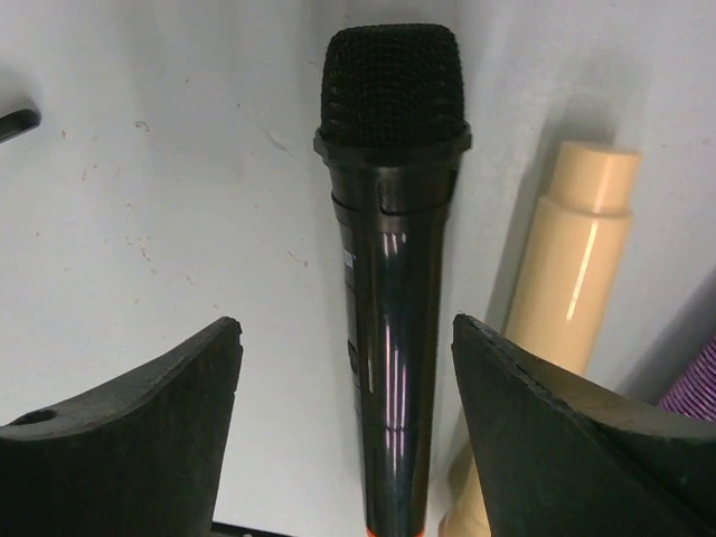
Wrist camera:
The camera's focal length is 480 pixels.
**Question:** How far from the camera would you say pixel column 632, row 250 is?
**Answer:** ~19.1 cm.

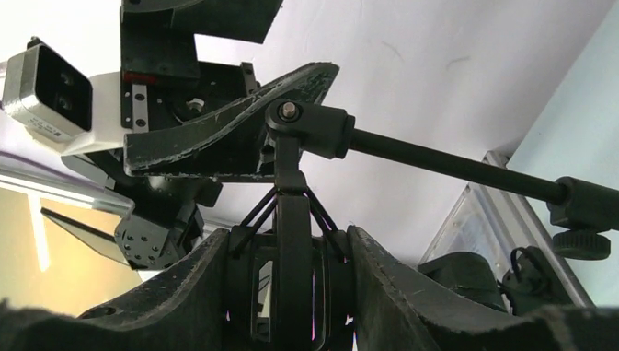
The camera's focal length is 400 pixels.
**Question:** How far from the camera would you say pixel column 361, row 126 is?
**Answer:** ~65.2 cm.

